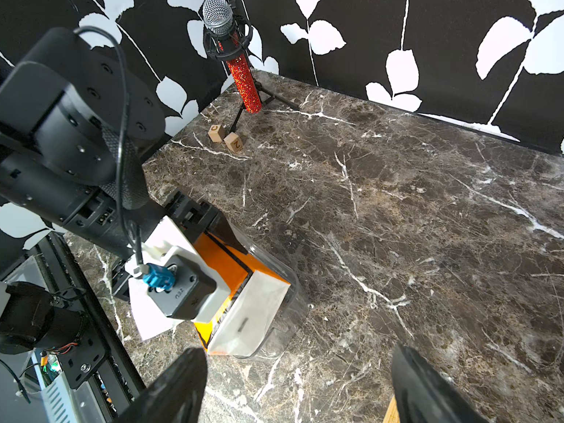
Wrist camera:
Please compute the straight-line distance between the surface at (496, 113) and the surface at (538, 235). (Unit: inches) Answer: 9.4
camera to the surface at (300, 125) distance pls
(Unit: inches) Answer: 24.3
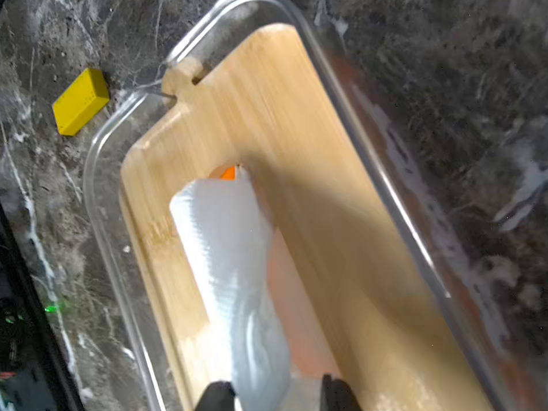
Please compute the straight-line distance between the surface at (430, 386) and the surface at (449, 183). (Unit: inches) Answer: 4.2
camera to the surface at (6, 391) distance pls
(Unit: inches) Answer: 16.0
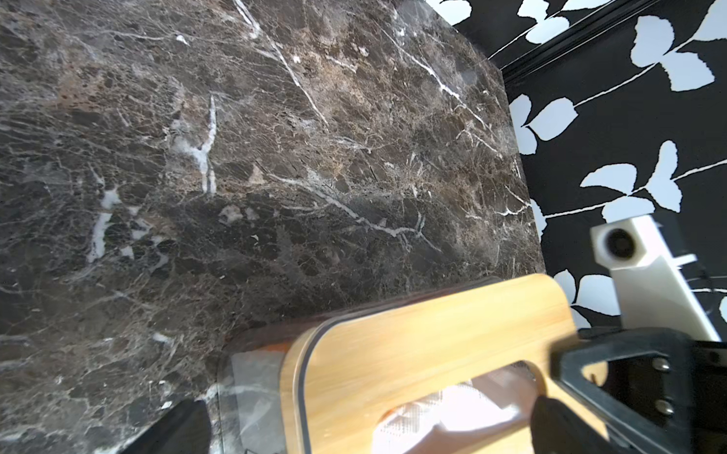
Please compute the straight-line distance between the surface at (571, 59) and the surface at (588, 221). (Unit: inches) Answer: 13.1
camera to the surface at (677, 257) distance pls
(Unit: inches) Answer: 8.4
